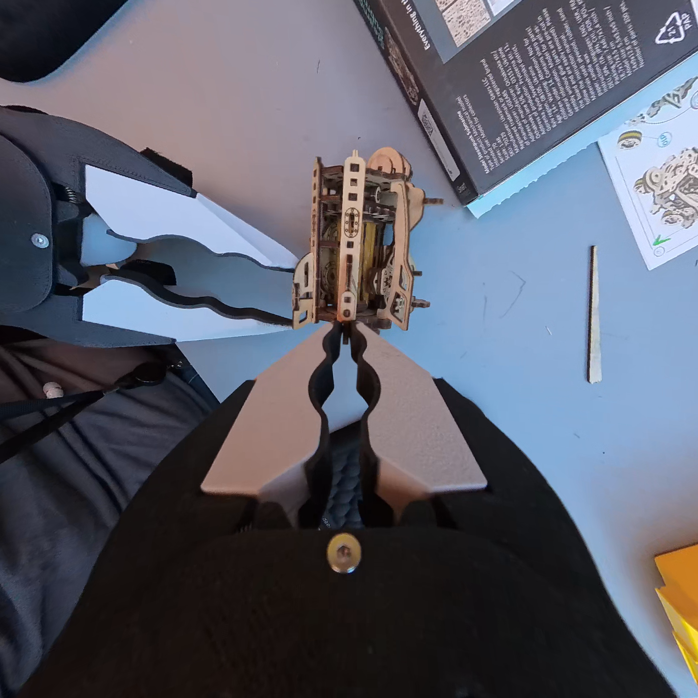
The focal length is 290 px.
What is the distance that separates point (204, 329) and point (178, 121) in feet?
0.517

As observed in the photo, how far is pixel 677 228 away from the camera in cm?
19.6

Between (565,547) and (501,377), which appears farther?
(501,377)

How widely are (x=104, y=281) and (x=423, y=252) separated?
19.1cm

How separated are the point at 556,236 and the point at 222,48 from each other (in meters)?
0.253

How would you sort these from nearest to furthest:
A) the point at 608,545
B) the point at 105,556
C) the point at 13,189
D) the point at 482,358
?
1. the point at 105,556
2. the point at 13,189
3. the point at 482,358
4. the point at 608,545

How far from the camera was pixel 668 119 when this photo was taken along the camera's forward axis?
17.8 cm

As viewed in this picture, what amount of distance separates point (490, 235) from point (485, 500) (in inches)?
7.77

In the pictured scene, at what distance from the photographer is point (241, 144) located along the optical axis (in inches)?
7.98

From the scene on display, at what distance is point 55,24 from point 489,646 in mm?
338

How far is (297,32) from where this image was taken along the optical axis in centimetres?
18.2

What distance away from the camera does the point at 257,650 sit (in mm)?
40

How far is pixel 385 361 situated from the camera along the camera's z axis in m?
0.104

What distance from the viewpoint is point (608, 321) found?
8.59 inches

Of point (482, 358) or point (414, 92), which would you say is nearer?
point (414, 92)

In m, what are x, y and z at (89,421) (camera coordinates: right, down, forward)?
(-0.257, 0.072, 0.291)

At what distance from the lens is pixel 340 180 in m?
0.152

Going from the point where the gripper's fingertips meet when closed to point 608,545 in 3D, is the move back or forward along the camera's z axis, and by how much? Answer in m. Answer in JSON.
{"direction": "forward", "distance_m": 0.124}

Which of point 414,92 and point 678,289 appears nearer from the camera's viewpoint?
point 414,92

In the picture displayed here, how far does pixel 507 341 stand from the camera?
229 millimetres

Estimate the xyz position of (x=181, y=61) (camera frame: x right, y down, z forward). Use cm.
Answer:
(-10.9, -18.7, 19.1)

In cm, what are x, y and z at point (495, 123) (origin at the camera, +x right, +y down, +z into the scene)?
(7.8, -12.0, 15.5)

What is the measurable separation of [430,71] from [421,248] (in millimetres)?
94

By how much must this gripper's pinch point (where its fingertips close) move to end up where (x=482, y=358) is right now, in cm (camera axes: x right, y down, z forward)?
(10.9, 2.1, 8.1)

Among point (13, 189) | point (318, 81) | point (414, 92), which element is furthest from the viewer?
point (318, 81)

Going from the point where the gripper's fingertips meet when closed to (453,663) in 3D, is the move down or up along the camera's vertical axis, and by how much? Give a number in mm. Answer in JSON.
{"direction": "down", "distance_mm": 55}

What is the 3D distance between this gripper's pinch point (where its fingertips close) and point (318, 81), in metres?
0.164
